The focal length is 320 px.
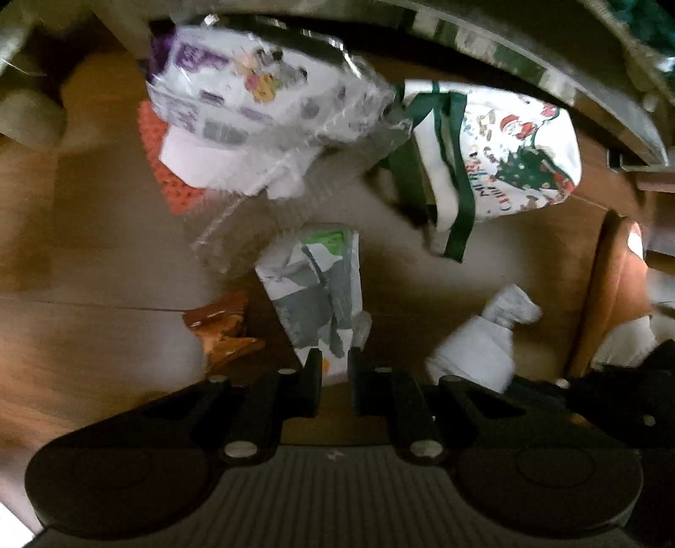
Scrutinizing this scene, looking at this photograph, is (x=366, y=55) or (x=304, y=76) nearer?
(x=304, y=76)

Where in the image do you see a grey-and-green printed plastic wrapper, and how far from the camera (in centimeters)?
(317, 290), 22.0 centimeters

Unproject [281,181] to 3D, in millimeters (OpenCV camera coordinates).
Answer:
(-39, -73, 223)

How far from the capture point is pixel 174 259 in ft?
0.758

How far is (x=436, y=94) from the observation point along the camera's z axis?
0.206 m

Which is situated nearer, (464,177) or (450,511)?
(450,511)

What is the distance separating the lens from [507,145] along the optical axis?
25.3 centimetres

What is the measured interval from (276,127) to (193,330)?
163 millimetres

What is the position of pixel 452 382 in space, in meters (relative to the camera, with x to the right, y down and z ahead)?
(0.037, 0.032, 0.091)

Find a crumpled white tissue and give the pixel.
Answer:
(484, 337)

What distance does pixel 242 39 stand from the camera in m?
0.157

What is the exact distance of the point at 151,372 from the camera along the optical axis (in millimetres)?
245

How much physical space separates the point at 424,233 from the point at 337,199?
8.2 centimetres

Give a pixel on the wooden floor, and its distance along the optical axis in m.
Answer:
(85, 329), 0.224 m

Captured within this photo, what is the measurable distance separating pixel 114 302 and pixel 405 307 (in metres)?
0.259

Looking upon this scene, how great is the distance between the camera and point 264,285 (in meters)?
0.238

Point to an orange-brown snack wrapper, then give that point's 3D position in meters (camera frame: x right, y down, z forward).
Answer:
(222, 324), at (-0.084, 0.034, 0.226)

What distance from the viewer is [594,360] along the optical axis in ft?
1.051

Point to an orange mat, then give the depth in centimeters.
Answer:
(168,185), 21.0 centimeters

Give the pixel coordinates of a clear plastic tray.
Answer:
[236,235]

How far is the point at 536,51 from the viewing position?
139mm

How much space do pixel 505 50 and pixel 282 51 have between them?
0.150 m

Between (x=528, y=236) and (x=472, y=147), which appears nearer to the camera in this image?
(x=472, y=147)
